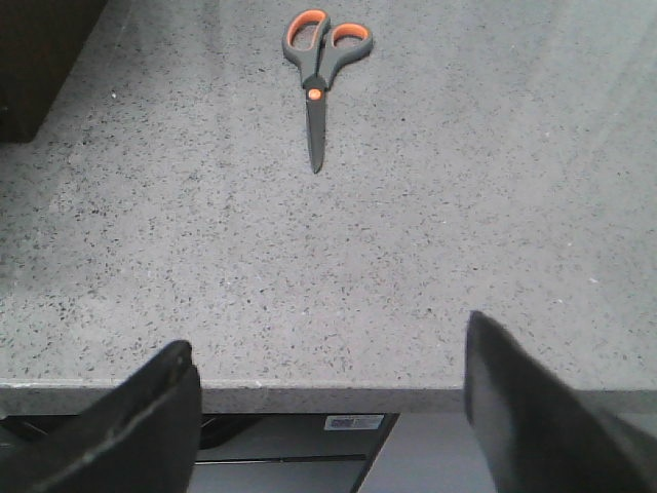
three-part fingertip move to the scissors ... Left: 11 mm, then up: 55 mm, then forward: 352 mm
